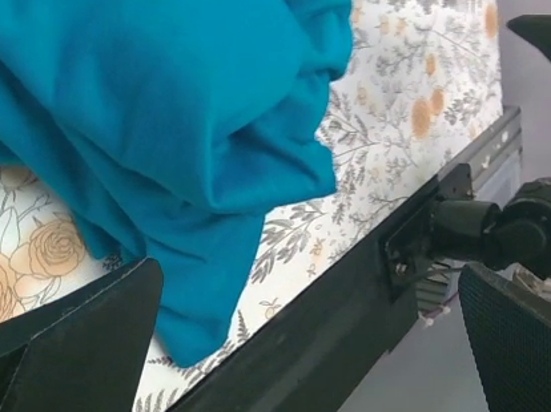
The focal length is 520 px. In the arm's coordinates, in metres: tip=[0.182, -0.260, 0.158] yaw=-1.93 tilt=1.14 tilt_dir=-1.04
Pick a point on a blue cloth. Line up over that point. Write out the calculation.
Blue cloth: pixel (141, 43)
Spot straight below the gripper: (50, 232)
Offset right in the image ≈ -0.009 m (measured parallel to the ground, though from here the point appears right of the landing spot)
Offset up in the image ≈ 0.070 m
Image right, in the arm's axes = (cos(yaw), sin(yaw)) = (cos(-1.93), sin(-1.93)) = (-0.352, -0.936)
Image up, in the arm's axes = (-sin(yaw), cos(yaw)) = (0.936, -0.352)
Move = offset right × image right + offset up × image up = -0.009 × (-0.352, -0.936) + 0.070 × (0.936, -0.352) = (0.069, -0.016) m
Goal = tip + move = (0.182, -0.260) + (0.069, -0.016) = (0.251, -0.276) m
Length of the move = √(0.069² + (-0.016)²) = 0.071 m
Already lined up (within 0.02 m)? 0.071 ≥ 0.02, so no
